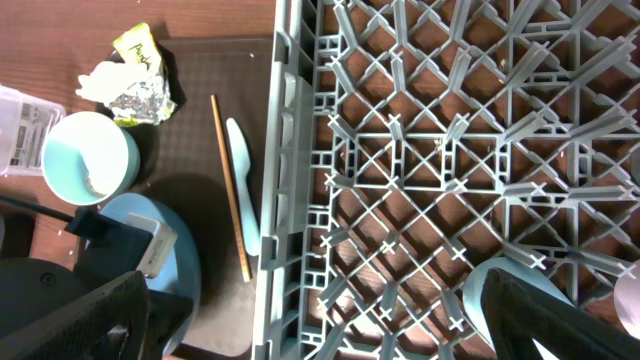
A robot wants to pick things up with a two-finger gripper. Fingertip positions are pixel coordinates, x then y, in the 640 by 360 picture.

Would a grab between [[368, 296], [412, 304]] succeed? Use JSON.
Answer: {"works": true}

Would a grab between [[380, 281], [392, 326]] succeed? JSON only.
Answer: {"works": true}

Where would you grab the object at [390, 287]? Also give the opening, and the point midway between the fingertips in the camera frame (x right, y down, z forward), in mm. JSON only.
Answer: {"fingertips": [[372, 294], [408, 308]], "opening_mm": 33, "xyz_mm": [65, 110, 289]}

